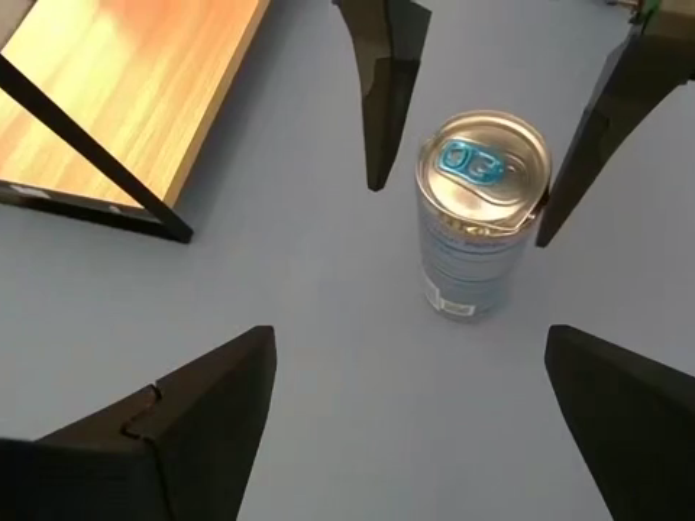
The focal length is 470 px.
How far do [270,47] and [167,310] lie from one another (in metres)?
0.231

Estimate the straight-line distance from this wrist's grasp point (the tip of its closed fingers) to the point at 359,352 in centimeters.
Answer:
17.8

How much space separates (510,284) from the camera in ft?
0.938

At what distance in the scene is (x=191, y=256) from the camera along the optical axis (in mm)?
326

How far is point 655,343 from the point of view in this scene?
0.852 ft

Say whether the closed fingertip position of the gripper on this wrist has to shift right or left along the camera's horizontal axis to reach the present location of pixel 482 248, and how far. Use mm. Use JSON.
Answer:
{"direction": "right", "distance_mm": 38}

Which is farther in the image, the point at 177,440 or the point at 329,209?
the point at 329,209

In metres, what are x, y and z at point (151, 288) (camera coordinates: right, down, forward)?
(-0.132, 0.019, 0.321)

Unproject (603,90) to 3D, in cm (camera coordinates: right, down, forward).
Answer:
(6.9, -4.6, 12.4)

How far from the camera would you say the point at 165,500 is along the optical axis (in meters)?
0.062

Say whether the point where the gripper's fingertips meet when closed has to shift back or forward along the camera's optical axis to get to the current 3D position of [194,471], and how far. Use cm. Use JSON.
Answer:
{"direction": "back", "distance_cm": 4.0}

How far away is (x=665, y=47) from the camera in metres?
0.114

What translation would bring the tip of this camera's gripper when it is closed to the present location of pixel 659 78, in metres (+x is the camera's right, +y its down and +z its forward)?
(0.066, -0.068, 0.009)

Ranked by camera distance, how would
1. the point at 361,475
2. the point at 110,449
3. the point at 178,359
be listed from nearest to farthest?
the point at 110,449 → the point at 361,475 → the point at 178,359

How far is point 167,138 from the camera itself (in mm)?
313

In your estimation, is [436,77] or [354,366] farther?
[436,77]

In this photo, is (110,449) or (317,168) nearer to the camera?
(110,449)

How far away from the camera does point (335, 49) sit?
381 millimetres

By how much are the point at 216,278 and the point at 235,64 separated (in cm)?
15.4

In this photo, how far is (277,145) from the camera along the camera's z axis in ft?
1.154

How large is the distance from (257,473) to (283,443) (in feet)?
0.069

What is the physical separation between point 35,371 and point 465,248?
29.0 centimetres

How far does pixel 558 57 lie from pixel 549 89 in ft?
0.107

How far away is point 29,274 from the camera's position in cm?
34.0

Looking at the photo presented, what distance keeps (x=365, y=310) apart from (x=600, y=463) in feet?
0.698

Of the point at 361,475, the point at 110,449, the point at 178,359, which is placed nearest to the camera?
the point at 110,449

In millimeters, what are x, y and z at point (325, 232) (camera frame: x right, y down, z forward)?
(-15, -19, 319)
